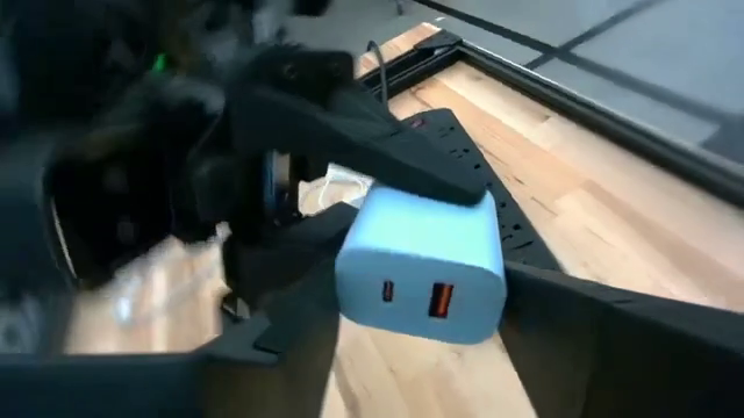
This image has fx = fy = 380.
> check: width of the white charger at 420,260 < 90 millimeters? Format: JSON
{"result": true}
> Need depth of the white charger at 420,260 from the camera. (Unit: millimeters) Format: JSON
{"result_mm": 88}
